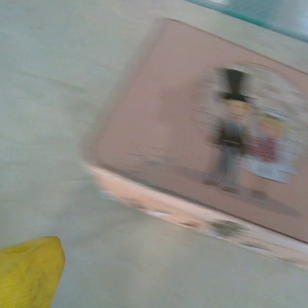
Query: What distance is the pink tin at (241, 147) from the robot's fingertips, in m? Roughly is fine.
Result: 0.13 m
